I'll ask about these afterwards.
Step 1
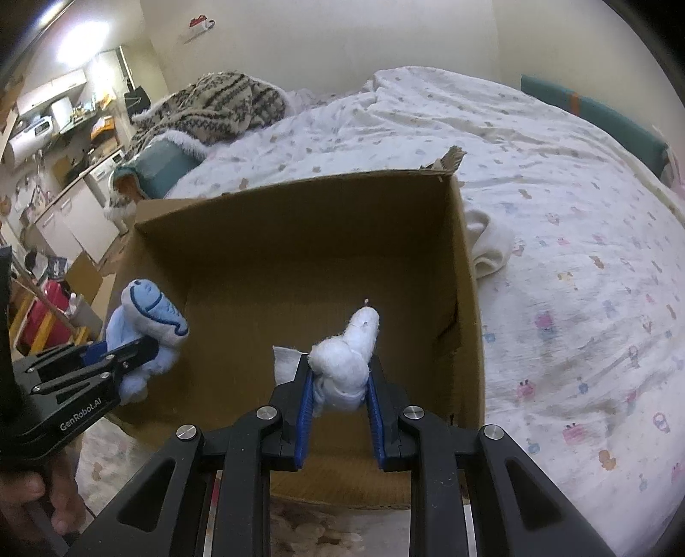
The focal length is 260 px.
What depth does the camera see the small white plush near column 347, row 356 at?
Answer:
9.8 centimetres.
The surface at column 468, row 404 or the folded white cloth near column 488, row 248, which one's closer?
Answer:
The surface at column 468, row 404.
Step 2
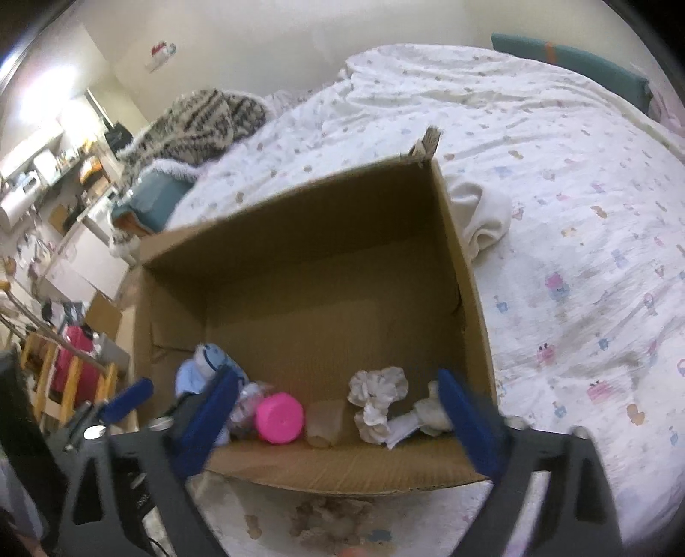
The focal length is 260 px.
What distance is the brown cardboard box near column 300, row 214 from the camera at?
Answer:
18.5 centimetres.
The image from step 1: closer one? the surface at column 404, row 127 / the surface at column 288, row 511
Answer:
The surface at column 288, row 511.
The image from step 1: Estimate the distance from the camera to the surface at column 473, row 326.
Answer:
11.4 centimetres.
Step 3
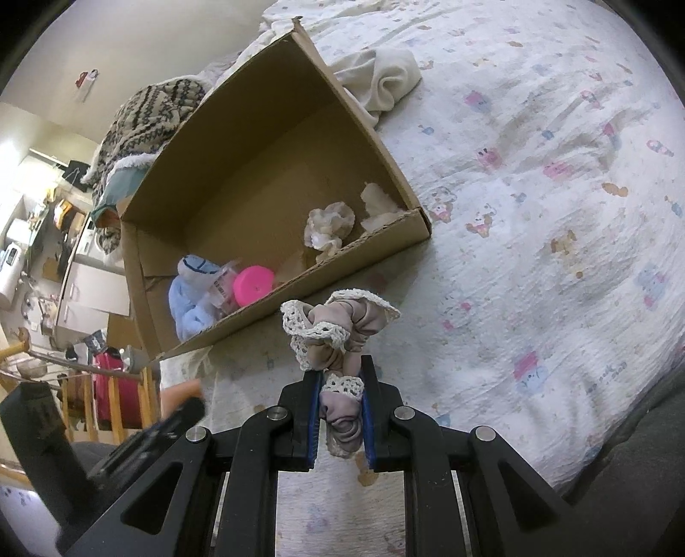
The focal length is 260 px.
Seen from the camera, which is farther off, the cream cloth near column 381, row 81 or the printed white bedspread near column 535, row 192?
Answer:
The cream cloth.
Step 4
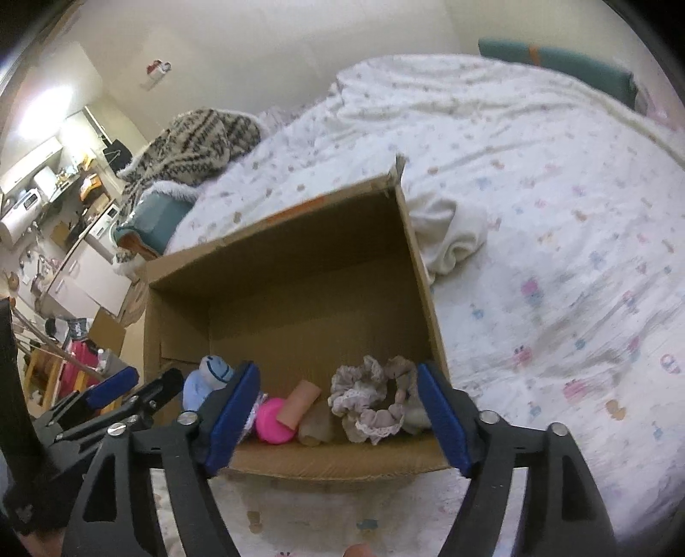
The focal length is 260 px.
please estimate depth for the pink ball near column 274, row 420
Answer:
22.6 centimetres.
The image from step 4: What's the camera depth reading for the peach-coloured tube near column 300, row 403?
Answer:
23.3 centimetres.
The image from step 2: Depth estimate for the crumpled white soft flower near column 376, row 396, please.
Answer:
18.4 centimetres.
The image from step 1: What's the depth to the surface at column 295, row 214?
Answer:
18.7 centimetres.
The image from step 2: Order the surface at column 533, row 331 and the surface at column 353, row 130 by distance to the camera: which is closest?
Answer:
The surface at column 533, row 331.
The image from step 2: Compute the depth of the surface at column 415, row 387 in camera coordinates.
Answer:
20.0 centimetres.
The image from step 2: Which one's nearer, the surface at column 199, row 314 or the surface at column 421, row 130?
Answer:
The surface at column 199, row 314.
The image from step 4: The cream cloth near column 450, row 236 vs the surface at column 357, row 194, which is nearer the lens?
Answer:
The surface at column 357, row 194.
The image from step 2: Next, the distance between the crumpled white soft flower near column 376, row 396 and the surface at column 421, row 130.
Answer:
52.1 centimetres.
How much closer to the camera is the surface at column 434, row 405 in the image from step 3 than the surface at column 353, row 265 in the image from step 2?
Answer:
10.2 centimetres.
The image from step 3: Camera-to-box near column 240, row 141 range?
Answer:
22.6 centimetres.
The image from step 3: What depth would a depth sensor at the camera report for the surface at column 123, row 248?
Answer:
22.5 centimetres.
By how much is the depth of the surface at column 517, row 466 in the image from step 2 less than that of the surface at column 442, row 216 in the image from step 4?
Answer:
20.8 centimetres.
